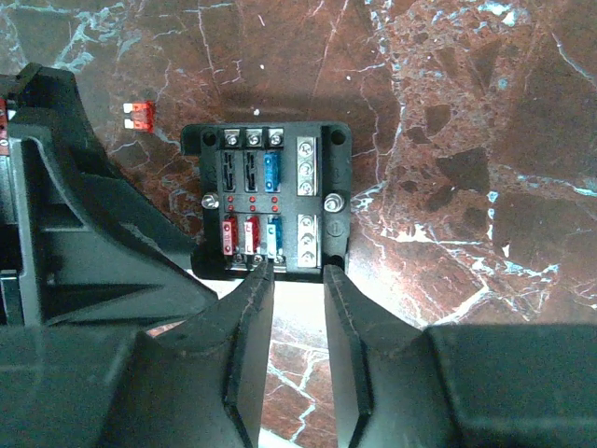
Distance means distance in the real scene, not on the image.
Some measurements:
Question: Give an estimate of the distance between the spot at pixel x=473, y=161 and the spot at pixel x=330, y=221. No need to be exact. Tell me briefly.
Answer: Around 8 centimetres.

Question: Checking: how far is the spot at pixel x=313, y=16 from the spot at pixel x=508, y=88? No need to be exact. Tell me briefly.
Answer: Roughly 11 centimetres.

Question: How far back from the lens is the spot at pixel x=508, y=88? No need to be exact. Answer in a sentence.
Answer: I'd estimate 19 centimetres.

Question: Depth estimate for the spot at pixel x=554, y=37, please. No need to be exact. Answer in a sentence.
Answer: The camera is 18 centimetres from the spot at pixel x=554, y=37.

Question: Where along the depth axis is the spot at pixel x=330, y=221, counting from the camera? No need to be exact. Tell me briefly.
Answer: About 20 centimetres from the camera.

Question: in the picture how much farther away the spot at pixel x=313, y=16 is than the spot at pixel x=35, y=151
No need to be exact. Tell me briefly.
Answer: By about 7 centimetres.

